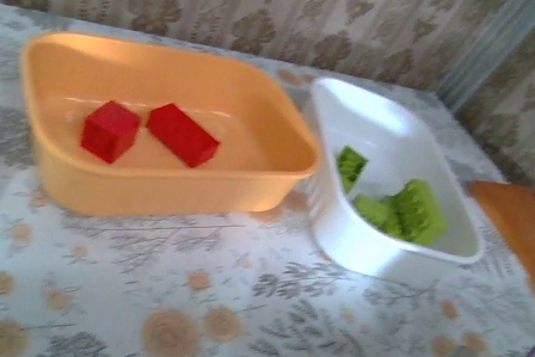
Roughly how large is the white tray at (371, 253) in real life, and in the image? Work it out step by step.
Actual size ≈ 24.8 cm
Edge pixels: (317, 77), (423, 282)
Apparent size = √((423 − 317)² + (282 − 77)²) = 231 px
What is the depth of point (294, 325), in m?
0.367
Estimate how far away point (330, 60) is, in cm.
71.6
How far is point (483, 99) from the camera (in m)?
0.819
